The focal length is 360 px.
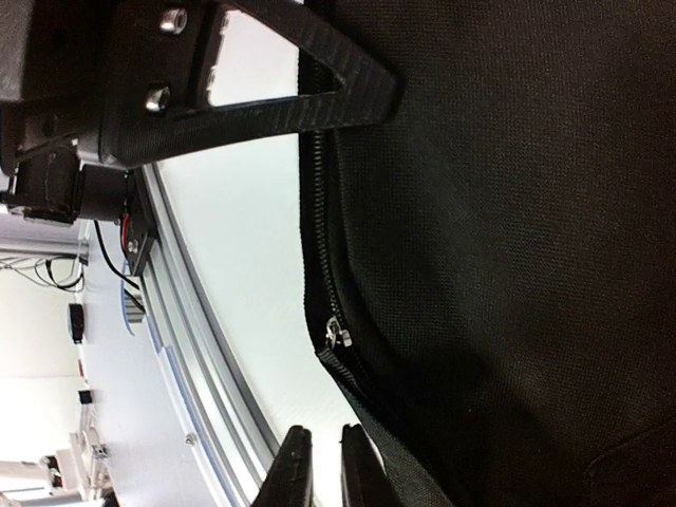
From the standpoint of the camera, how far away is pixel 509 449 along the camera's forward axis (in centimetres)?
10.1

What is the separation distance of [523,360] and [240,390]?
0.609 feet

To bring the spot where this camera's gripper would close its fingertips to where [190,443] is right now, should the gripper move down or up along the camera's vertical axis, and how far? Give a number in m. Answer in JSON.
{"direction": "down", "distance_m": 0.097}

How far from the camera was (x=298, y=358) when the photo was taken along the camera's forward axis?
19.6cm

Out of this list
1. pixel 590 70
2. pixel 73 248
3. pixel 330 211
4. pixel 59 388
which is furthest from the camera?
pixel 59 388

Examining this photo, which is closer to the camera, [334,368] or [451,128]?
[451,128]

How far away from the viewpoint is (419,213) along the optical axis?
0.356 ft

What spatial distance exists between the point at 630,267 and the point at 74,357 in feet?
5.71

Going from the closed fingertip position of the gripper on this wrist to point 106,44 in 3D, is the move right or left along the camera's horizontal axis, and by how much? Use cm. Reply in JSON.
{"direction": "left", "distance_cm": 5.7}

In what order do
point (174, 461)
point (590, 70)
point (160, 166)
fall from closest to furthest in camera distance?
point (590, 70) < point (174, 461) < point (160, 166)

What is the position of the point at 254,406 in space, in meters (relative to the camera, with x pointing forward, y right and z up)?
(0.220, -0.050, -0.099)

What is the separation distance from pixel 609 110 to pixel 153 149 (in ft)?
0.41

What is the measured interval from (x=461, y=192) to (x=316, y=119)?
0.05 meters

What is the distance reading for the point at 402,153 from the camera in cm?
10.7

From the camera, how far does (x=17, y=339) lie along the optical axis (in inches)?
40.70

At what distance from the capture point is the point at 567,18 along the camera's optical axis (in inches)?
2.78

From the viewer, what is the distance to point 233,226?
24.6 cm

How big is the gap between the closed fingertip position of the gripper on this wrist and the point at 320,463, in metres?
0.11

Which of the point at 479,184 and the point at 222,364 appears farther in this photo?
the point at 222,364

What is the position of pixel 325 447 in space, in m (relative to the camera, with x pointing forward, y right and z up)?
(0.178, -0.002, -0.104)

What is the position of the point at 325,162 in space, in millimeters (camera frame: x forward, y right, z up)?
(112, -1, 29)

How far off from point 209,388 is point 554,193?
0.24m

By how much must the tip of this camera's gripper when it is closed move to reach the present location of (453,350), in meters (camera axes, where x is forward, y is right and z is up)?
(0.018, 0.038, 0.020)

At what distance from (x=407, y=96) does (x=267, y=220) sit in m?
0.14

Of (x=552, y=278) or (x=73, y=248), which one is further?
(x=73, y=248)

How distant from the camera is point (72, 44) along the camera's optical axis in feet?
0.21

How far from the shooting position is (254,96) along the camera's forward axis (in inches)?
9.54
